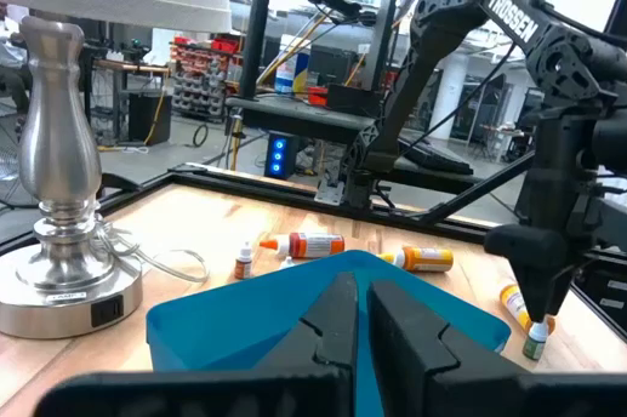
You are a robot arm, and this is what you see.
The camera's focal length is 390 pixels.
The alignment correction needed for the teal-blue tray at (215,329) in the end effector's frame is 0.109 meters left and 0.144 meters down.
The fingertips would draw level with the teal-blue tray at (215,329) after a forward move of 0.185 meters.
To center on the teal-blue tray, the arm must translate left.
